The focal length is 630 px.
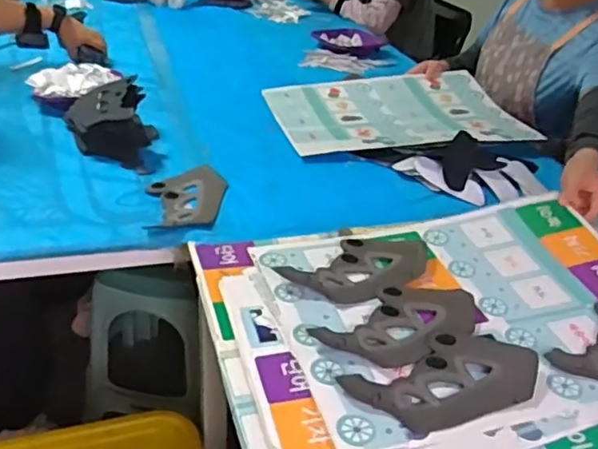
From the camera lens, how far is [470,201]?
110.5 centimetres

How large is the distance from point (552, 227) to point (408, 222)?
233 millimetres

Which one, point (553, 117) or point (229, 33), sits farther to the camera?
point (229, 33)

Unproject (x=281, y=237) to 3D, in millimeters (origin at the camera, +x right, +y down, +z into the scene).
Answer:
(-26, 20, 969)

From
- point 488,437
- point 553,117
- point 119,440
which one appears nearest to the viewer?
point 488,437

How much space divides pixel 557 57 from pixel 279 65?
29.28 inches

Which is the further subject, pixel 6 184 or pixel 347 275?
pixel 6 184

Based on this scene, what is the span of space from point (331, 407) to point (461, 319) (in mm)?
240

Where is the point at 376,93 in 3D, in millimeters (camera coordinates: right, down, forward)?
(193, -323, 1544)

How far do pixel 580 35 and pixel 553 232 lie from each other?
68.6 centimetres

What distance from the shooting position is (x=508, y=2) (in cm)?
171.8

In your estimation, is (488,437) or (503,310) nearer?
(488,437)

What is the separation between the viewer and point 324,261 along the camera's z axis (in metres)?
0.90

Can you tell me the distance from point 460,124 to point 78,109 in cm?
82.3

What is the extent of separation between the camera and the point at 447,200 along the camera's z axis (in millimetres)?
1102

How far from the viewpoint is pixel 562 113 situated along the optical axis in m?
1.49

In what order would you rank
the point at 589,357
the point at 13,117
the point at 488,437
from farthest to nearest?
the point at 13,117, the point at 589,357, the point at 488,437

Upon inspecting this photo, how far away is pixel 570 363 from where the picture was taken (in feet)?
2.46

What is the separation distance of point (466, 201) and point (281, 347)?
1.684ft

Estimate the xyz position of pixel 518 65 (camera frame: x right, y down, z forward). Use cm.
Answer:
(56.1, -40.7, 158.6)

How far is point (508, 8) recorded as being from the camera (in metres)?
1.70

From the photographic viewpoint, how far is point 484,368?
0.72 m

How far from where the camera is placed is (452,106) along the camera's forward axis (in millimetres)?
1519
